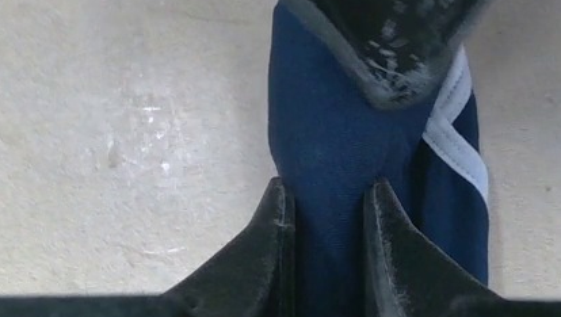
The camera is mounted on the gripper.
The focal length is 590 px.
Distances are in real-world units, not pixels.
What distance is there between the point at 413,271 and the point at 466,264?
Around 7 centimetres
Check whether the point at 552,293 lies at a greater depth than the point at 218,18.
No
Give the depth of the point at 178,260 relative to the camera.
Around 17 centimetres
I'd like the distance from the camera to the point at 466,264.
Around 15 centimetres
